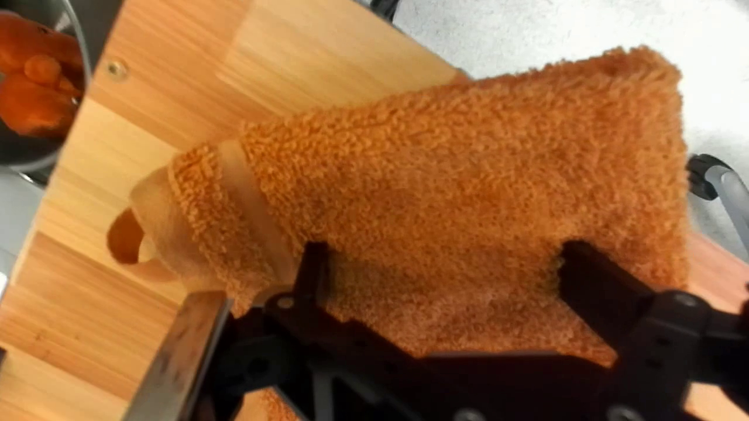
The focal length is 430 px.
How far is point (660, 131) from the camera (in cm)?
13.1
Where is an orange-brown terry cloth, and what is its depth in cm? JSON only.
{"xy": [446, 180], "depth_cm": 14.1}
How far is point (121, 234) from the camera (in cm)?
16.7
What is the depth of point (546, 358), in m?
0.095
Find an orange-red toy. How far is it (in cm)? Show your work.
Location: (40, 51)
Opposite edges: (41, 24), (41, 136)
Span in the image = 136 - 24 = 112 px
True span ≈ 5.6 cm
Depth = focal length · true span / span in the image = 430 · 5.6 / 112 = 21.5 cm
